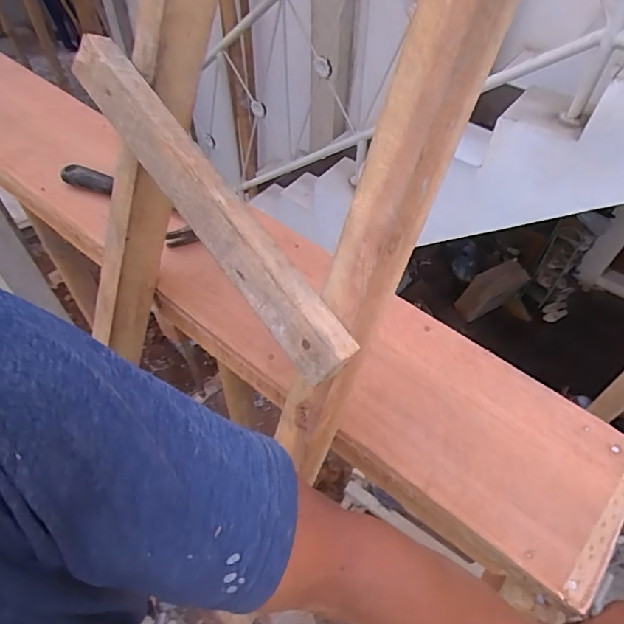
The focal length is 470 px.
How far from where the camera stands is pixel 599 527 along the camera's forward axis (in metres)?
0.415

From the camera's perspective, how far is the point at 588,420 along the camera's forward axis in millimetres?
475

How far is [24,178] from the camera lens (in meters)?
0.680

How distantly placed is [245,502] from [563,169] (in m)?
1.624

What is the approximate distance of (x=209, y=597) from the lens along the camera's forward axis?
0.219 meters

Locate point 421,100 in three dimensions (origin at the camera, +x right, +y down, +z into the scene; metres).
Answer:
(0.065, -0.125, 0.278)

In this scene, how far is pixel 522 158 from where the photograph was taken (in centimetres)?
156.4

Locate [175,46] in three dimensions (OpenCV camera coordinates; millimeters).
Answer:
(-118, -231, 409)

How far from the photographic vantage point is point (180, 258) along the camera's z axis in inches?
23.42

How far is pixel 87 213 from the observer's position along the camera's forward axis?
640mm

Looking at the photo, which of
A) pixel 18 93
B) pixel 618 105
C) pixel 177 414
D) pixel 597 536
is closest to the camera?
pixel 177 414

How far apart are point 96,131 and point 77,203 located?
14.4cm

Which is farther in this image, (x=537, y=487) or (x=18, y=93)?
(x=18, y=93)

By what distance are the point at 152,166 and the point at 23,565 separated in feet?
1.012

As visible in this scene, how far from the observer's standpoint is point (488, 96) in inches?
61.16

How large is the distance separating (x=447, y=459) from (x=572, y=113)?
1.421 m

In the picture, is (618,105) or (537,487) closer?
(537,487)

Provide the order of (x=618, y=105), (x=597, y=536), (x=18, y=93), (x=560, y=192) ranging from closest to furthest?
(x=597, y=536), (x=18, y=93), (x=618, y=105), (x=560, y=192)

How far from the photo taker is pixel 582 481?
441 mm

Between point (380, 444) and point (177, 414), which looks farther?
point (380, 444)

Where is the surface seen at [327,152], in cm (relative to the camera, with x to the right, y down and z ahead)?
(7.7, -77.6, 228.6)

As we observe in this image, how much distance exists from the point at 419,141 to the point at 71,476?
9.89 inches

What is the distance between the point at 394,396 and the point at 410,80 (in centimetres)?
30.5
